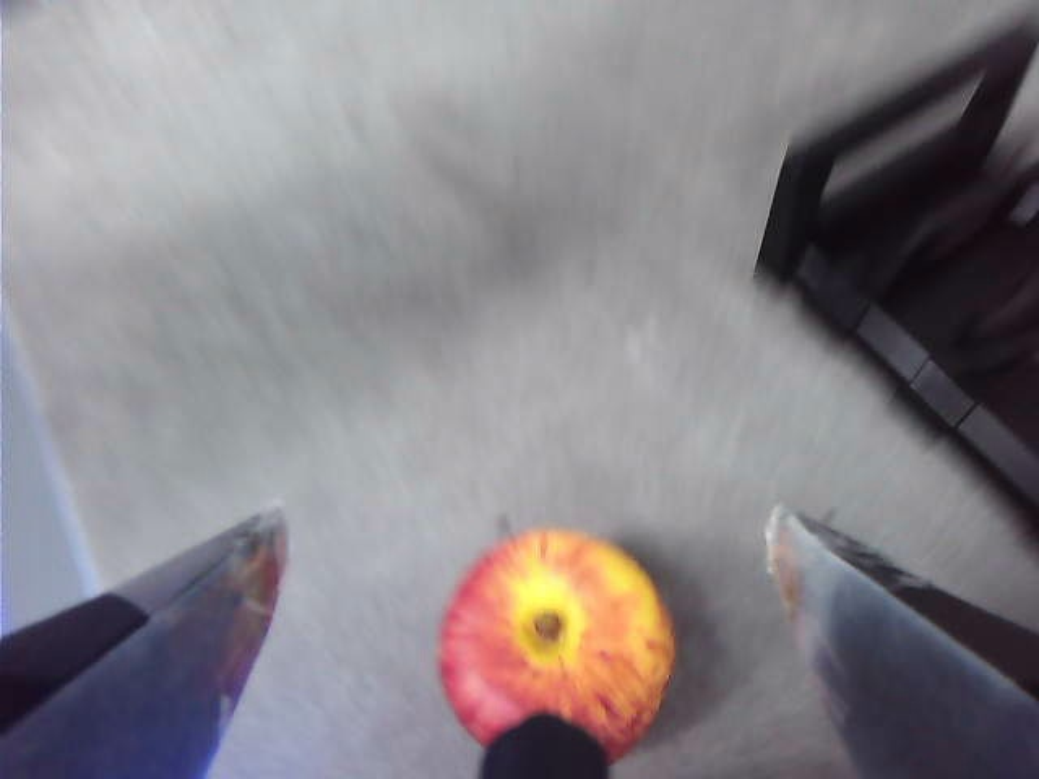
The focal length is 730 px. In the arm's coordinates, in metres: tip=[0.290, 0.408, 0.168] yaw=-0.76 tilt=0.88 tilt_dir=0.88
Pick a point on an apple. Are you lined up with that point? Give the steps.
Apple: pixel (557, 624)
Spot straight below the gripper: (553, 624)
Gap right in the picture ≈ 0.001 m
Gap up in the picture ≈ 0.000 m
Picture right, in the arm's axes = (cos(yaw), sin(yaw)) = (cos(-0.76), sin(-0.76)) = (0.725, -0.689)
Picture up, in the arm's axes = (-sin(yaw), cos(yaw)) = (0.689, 0.725)
Move = gap right · picture right + gap up · picture up = 0.001 · (0.725, -0.689) + 0.000 · (0.689, 0.725) = (0.001, -0.001) m
Goal = tip + move = (0.290, 0.408) + (0.001, -0.001) = (0.291, 0.407) m
Distance to move = √(0.001² + (-0.001)²) = 0.001 m
Lined up (within 0.02 m)? 0.001 < 0.02, so yes
